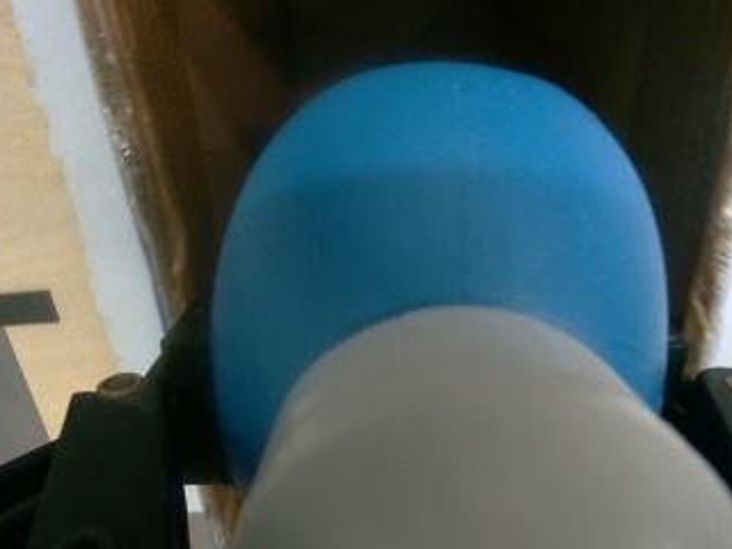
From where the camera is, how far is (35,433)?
1.162 m

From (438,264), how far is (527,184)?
0.061 feet

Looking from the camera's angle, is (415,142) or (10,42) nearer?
(415,142)

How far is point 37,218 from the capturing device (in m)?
0.278

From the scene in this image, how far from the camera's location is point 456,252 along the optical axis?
7.4 centimetres

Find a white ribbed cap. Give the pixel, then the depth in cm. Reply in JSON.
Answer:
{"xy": [483, 447], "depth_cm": 5.2}

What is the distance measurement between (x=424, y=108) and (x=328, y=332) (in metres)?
0.038

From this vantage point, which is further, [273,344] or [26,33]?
[26,33]

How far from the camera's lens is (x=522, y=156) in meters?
0.077

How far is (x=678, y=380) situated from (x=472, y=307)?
0.150ft

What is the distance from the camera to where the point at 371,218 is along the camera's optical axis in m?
0.075

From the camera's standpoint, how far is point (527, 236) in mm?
75

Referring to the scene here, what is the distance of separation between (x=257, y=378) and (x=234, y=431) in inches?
0.46

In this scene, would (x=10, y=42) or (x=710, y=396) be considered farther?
(x=10, y=42)

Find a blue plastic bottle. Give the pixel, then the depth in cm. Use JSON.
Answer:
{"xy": [438, 229], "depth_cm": 7.4}

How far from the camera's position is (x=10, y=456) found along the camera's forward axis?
3.902 feet

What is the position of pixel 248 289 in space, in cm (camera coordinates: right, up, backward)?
(-2.0, -0.3, -8.3)

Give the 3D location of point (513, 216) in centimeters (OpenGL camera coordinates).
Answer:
(2.2, 0.9, -7.5)

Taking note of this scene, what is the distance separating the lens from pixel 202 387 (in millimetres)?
90
